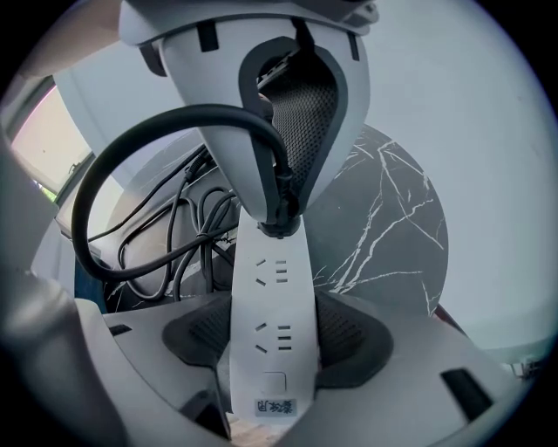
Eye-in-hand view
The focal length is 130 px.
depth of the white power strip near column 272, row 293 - 3.3 inches.
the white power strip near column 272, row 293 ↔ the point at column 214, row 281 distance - 2.4 inches.
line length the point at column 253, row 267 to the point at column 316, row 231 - 3.1 inches.
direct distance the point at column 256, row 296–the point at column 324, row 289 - 2.4 inches.
